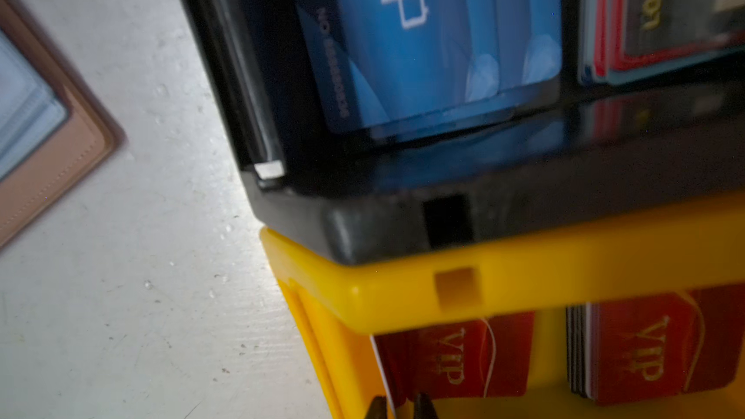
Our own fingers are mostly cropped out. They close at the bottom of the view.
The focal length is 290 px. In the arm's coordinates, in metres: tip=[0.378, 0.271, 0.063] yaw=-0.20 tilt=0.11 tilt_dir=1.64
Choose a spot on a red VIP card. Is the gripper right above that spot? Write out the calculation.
Red VIP card: pixel (455, 359)
Going straight down, the gripper lands at: (401, 318)
Offset right in the image ≈ 0.025 m
Offset up in the image ≈ -0.011 m
Image right, in the arm's axes = (cos(yaw), sin(yaw)) = (cos(-0.20), sin(-0.20)) = (0.980, -0.199)
Image up, in the arm's axes = (-sin(yaw), cos(yaw)) = (0.199, 0.980)
Move = offset right · image right + offset up · image up = 0.025 · (0.980, -0.199) + (-0.011) · (0.199, 0.980) = (0.022, -0.016) m
New position = tip + move = (0.378, 0.271) + (0.022, -0.016) = (0.400, 0.255) m
Length of the move = √(0.022² + (-0.016)²) = 0.027 m
Lined up (within 0.02 m)? 0.027 ≥ 0.02, so no
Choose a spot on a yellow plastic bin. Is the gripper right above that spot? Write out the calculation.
Yellow plastic bin: pixel (541, 282)
Going straight down, the gripper lands at: (401, 318)
Offset right in the image ≈ 0.021 m
Offset up in the image ≈ 0.060 m
Image right, in the arm's axes = (cos(yaw), sin(yaw)) = (cos(-0.20), sin(-0.20)) = (0.980, -0.199)
Image up, in the arm's axes = (-sin(yaw), cos(yaw)) = (0.199, 0.980)
Move = offset right · image right + offset up · image up = 0.021 · (0.980, -0.199) + 0.060 · (0.199, 0.980) = (0.033, 0.055) m
New position = tip + move = (0.378, 0.271) + (0.033, 0.055) = (0.411, 0.326) m
Length of the move = √(0.033² + 0.055²) = 0.064 m
Lined up (within 0.02 m)? 0.064 ≥ 0.02, so no
